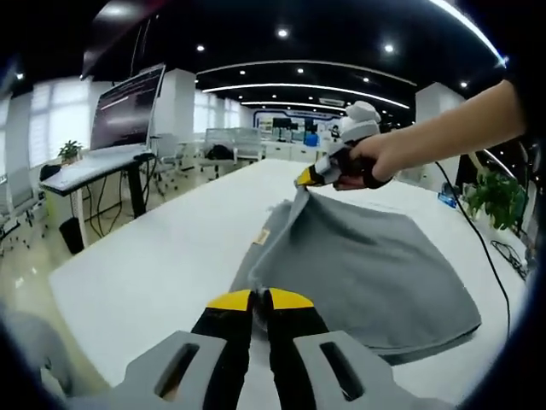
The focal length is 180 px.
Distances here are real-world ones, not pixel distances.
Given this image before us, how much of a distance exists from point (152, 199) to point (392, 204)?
2.751 metres

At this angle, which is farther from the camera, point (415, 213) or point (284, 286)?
point (415, 213)

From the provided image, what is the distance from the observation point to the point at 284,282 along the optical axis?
195 mm

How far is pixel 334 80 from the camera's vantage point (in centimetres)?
382.1

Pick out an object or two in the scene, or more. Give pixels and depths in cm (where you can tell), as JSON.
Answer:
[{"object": "grey towel", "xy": [368, 265], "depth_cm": 22.5}, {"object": "black cable", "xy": [488, 256]}, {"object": "white table", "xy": [163, 256], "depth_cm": 21.9}, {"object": "potted plant", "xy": [490, 201]}, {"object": "monitor", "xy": [128, 108], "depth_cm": 33.8}]

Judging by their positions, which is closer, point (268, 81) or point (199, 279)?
point (199, 279)

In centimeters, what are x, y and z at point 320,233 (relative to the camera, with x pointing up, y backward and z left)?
(-4.3, -29.4, -8.9)

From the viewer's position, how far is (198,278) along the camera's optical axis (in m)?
0.192

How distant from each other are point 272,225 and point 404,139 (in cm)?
25.3

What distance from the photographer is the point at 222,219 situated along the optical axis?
0.339 m

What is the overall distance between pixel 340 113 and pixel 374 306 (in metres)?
6.998

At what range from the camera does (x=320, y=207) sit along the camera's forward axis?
14.05 inches

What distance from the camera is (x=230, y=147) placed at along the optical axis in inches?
102.74

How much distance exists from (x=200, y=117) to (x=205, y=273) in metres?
5.716

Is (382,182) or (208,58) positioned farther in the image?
(208,58)

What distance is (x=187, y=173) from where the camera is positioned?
3692mm

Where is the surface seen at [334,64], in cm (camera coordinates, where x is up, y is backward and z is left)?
(310.3, -279.9, -146.6)

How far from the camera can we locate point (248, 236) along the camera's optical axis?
28.9cm
